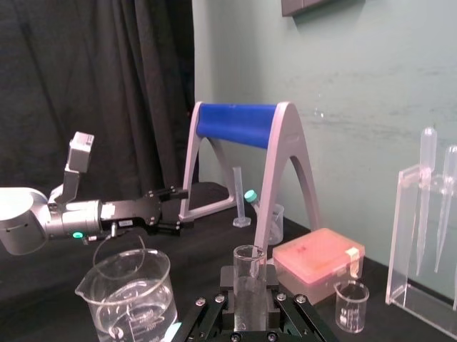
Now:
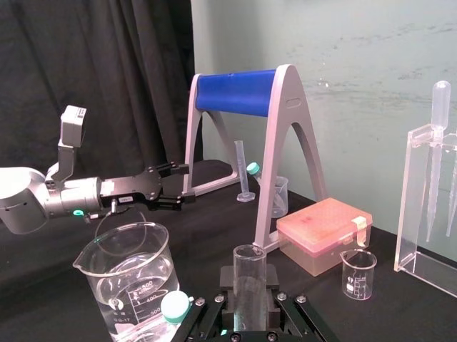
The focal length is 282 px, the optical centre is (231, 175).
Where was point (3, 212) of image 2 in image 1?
[4, 233]
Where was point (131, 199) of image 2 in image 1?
[131, 223]
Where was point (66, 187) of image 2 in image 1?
[67, 210]
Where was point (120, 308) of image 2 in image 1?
[120, 336]
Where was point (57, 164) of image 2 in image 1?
[61, 187]
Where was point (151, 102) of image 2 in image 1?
[150, 123]
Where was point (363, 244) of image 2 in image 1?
[355, 275]
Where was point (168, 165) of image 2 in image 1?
[167, 190]
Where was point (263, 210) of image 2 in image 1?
[260, 239]
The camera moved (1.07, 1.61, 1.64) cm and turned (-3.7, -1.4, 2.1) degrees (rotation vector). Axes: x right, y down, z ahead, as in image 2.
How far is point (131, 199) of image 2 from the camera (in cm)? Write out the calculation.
In image 1: (131, 223)
Lens distortion: small
Without the rotation = (131, 223) rotated by (3.7, 1.4, -2.1) degrees = (141, 208)
Shift in x = 141 - 131 = 10 px
Pixels from centre = 141 - 231 = -90 px
Depth = (focal length × move right - pixels from centre × move ahead) / shift = (282 × 1.07 - (-90) × 1.64) / 10 = (301.74 - (-147.6)) / 10 = 449.34 / 10 = 44.9 cm
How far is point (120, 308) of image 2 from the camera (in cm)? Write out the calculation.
In image 1: (120, 336)
Lens distortion: small
Without the rotation = (120, 336) rotated by (3.7, 1.4, -2.1) degrees = (137, 315)
Shift in x = 137 - 120 = 17 px
Pixels from centre = 137 - 231 = -94 px
Depth = (focal length × move right - pixels from centre × move ahead) / shift = (282 × 1.07 - (-94) × 1.64) / 17 = (301.74 - (-154.16)) / 17 = 455.9 / 17 = 26.8 cm
